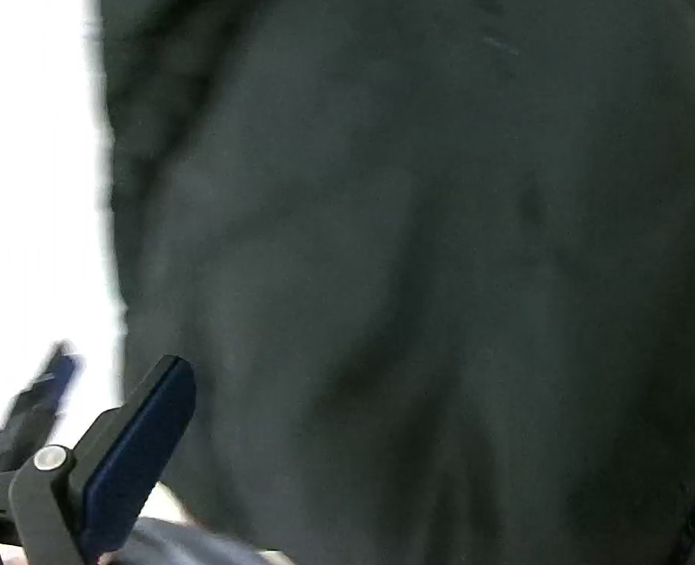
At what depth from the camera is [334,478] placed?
146mm

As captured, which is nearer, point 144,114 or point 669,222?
point 669,222

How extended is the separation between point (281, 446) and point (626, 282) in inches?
5.27

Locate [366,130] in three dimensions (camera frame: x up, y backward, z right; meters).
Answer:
(0.052, -0.154, 0.006)

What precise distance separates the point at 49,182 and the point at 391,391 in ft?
4.579

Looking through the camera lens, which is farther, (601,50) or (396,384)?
(396,384)

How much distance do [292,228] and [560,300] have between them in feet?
0.364

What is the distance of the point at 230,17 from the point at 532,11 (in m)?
0.212

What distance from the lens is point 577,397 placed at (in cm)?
9.1

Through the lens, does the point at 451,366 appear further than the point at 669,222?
Yes

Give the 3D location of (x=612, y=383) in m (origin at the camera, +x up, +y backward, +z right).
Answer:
(-0.023, -0.086, 0.055)

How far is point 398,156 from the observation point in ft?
0.466

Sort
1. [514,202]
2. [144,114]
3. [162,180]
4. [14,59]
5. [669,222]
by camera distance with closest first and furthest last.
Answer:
[669,222]
[514,202]
[144,114]
[162,180]
[14,59]

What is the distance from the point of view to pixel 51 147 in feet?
3.936

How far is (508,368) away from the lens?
0.107 m

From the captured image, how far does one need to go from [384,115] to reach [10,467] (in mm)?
390

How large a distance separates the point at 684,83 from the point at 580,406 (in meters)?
0.072

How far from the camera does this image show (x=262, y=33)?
227 mm

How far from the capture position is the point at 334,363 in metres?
0.154

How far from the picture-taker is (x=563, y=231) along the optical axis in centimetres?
9.7

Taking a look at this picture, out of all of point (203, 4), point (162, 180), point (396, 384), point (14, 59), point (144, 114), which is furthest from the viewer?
point (14, 59)

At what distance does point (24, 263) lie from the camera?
1.113m

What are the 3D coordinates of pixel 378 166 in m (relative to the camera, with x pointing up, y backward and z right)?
(0.037, -0.148, 0.010)
